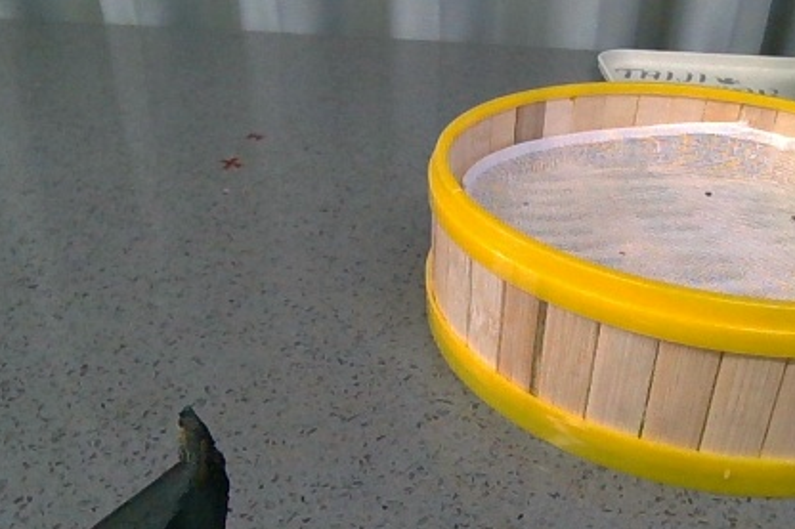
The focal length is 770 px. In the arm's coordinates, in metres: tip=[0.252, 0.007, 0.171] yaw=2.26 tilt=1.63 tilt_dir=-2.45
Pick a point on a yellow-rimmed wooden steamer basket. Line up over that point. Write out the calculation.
Yellow-rimmed wooden steamer basket: pixel (681, 384)
Where the gripper would land: below the picture
Gap right in the picture ≈ 0.052 m
Gap up in the picture ≈ 0.104 m
Picture right, in the arm's axes = (cos(yaw), sin(yaw)) = (cos(2.26), sin(2.26)) = (-0.636, 0.772)
Picture up, in the arm's axes = (-sin(yaw), cos(yaw)) = (-0.772, -0.636)
Move = gap right × picture right + gap up × picture up = 0.052 × (-0.636, 0.772) + 0.104 × (-0.772, -0.636) = (-0.113, -0.026) m
Target = tip + move = (0.252, 0.007) + (-0.113, -0.026) = (0.139, -0.019) m
Length of the move = √((-0.113)² + (-0.026)²) = 0.116 m
Lined up to begin with (within 0.02 m)? 0.116 ≥ 0.02, so no
